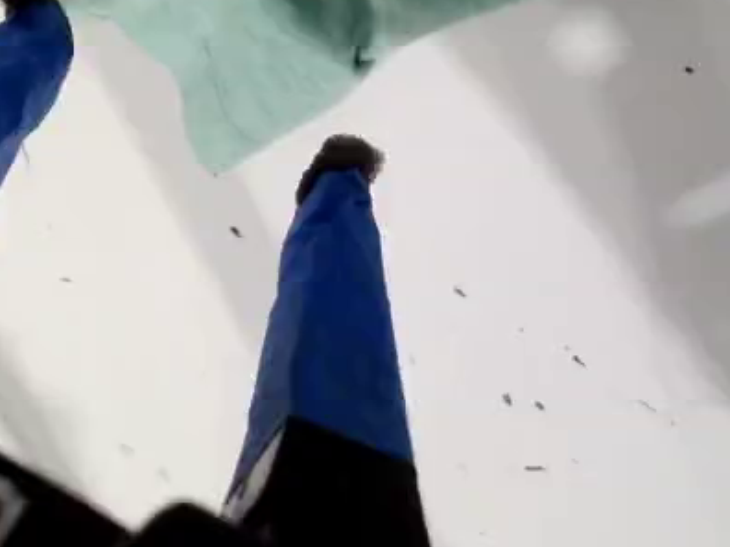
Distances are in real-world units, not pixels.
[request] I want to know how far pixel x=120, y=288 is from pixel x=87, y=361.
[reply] ~4.9 centimetres.
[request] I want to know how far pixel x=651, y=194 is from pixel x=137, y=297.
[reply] ~17.1 centimetres.
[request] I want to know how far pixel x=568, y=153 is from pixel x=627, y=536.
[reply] ~12.4 centimetres.
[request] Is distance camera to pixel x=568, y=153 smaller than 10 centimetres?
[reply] No.
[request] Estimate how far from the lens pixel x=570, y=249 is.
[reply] ~22.0 centimetres.
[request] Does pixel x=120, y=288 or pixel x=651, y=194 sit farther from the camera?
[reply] Pixel x=120, y=288.
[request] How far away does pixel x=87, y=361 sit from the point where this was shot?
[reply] ~33.3 centimetres.
